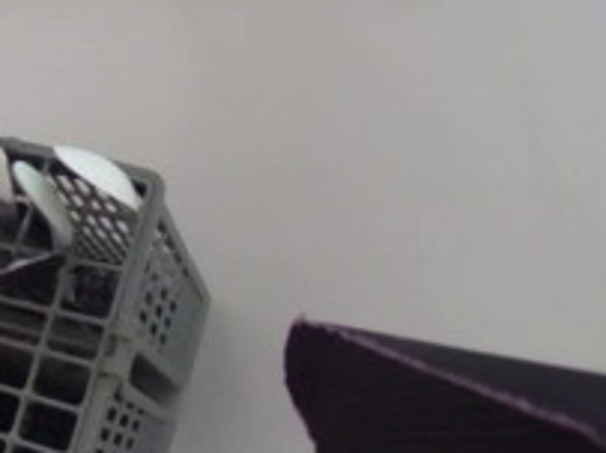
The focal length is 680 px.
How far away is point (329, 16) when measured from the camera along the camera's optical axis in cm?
38.1

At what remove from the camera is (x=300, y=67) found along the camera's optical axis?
0.369 m

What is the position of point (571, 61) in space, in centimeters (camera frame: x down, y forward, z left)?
(-8.8, 36.3, -16.0)

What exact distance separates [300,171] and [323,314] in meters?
0.075

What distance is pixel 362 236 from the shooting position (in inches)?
12.97

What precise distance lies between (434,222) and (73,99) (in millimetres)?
213

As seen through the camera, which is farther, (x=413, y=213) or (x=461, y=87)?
(x=461, y=87)

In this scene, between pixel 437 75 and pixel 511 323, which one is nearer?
pixel 511 323

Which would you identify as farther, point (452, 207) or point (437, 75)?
point (437, 75)

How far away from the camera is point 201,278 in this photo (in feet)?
0.970

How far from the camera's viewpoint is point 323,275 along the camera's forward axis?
323mm

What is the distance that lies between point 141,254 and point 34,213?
0.125 ft

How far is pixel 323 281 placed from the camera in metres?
0.322

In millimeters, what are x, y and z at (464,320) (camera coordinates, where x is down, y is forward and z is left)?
(44, 312, -77)

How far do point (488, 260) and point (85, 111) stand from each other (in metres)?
0.233

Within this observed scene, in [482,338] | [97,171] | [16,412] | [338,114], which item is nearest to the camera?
[16,412]

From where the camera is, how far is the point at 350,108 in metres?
0.357

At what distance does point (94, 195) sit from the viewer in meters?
0.209

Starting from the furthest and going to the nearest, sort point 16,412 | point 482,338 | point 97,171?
point 482,338 → point 97,171 → point 16,412

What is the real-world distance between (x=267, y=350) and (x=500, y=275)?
0.383 ft

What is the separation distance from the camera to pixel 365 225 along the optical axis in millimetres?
332

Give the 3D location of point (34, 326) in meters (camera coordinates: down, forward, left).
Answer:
(0.032, 0.197, 0.082)

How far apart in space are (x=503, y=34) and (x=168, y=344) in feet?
0.839
